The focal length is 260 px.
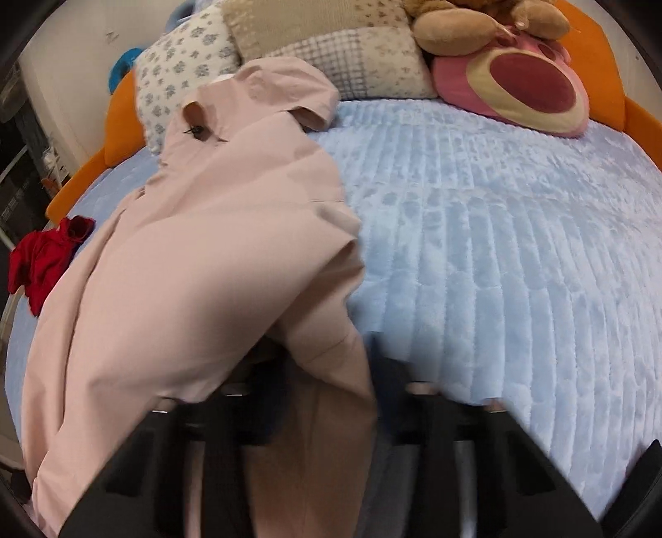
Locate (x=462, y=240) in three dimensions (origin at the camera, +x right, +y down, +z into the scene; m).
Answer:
(0.088, -0.023, 0.151)

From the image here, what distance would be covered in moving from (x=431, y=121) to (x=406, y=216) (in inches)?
9.76

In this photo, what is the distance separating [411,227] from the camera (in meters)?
0.167

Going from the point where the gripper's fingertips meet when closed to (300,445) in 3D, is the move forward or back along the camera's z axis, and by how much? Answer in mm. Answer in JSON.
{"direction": "back", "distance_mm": 36}

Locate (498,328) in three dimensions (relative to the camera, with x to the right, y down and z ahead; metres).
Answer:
(0.088, 0.027, 0.110)

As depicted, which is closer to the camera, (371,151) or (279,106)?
(371,151)

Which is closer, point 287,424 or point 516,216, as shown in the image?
point 287,424

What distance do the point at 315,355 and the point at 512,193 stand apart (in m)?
0.213

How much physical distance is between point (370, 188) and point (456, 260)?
3.98 inches

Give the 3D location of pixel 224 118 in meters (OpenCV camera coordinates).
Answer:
(-0.173, -0.260, 0.339)

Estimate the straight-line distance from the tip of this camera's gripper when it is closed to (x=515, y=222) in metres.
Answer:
0.160

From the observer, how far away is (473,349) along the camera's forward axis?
4.25 inches

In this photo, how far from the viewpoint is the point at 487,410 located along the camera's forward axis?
0.062m

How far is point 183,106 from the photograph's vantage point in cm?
29.7

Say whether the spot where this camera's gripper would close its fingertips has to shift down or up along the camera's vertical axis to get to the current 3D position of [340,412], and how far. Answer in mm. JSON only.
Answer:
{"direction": "down", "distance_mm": 21}

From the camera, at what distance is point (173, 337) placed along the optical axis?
2.79 inches

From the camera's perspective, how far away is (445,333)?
0.117 metres

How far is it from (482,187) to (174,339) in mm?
241

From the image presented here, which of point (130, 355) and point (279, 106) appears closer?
point (130, 355)

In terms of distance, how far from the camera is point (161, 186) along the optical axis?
304 mm

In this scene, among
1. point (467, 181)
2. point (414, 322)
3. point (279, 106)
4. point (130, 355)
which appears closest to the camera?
point (130, 355)

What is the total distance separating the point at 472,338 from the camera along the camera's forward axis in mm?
112

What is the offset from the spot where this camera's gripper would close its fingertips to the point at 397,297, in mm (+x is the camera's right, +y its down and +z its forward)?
(36, -25, 7)

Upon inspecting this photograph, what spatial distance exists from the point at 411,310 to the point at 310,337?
6.4 centimetres

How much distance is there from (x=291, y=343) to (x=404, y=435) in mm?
51

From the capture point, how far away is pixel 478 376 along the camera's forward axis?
9.9cm

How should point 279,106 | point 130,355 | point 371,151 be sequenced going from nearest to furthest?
1. point 130,355
2. point 371,151
3. point 279,106
